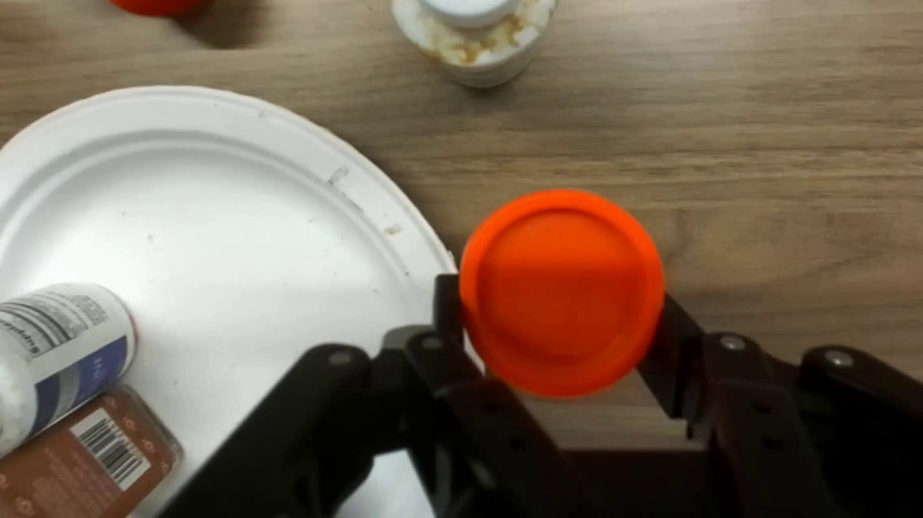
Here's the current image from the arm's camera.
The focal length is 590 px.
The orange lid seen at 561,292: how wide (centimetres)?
It measures about 5.1 cm.

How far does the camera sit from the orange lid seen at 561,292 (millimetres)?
I'd say 150 mm.

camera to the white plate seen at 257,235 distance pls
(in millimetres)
Close to 229 mm.

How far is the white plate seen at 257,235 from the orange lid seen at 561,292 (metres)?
Around 0.129 m.

